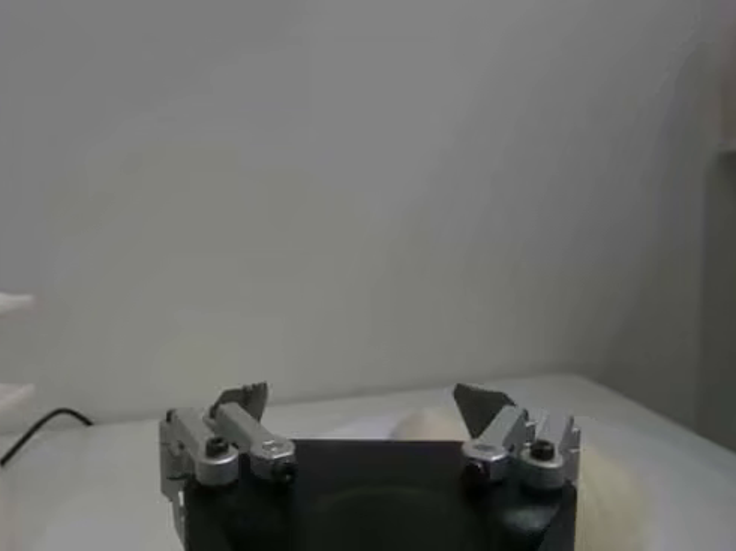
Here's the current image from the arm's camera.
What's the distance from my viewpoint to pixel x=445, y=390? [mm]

665 mm.

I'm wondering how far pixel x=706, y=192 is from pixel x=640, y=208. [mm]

105 mm.

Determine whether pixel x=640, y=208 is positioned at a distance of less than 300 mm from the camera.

No.

